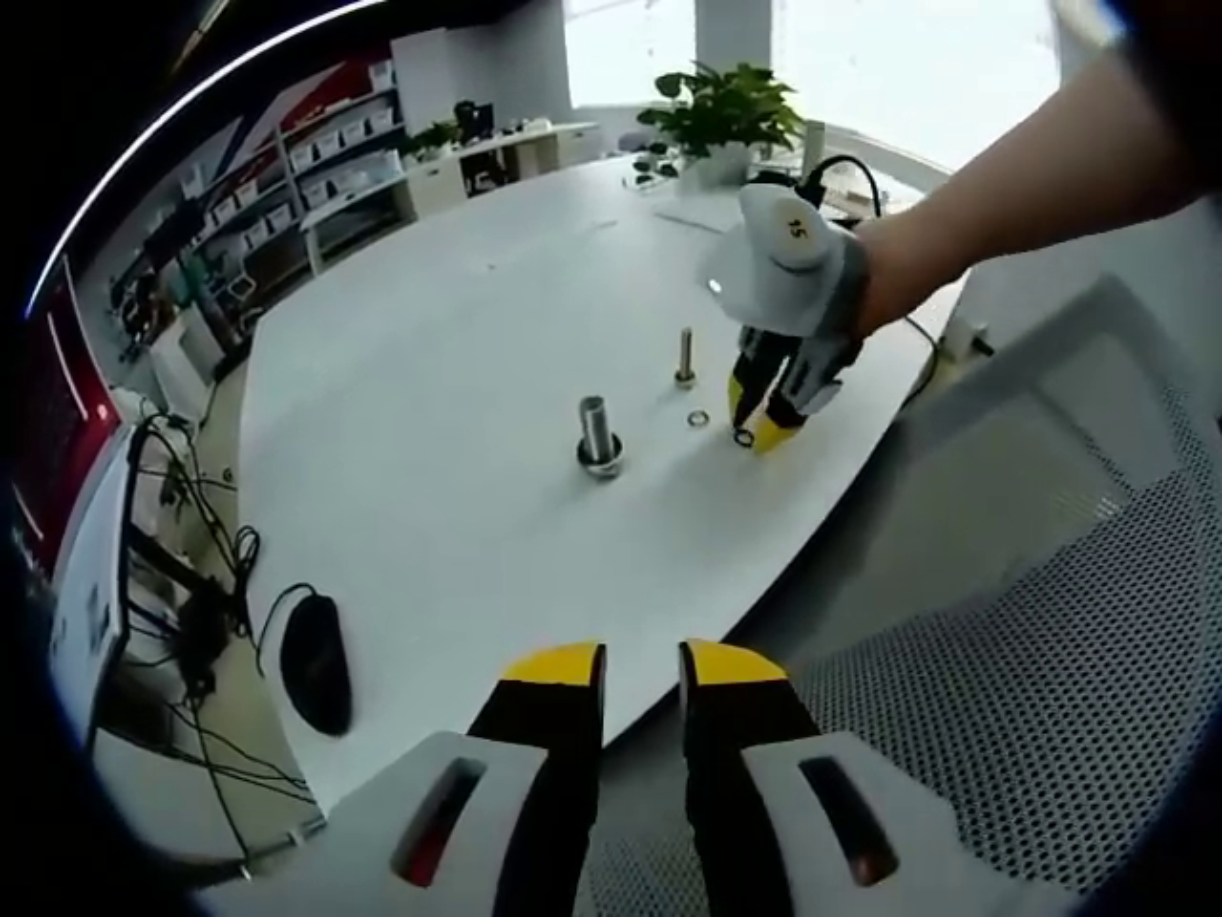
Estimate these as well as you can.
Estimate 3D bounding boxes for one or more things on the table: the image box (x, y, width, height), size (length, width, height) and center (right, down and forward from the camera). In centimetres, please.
large silver metal bolt: [577, 395, 45, 83]; [3.2, 2.6, 6.6]; [-0.9, -1.1, 29.4] cm

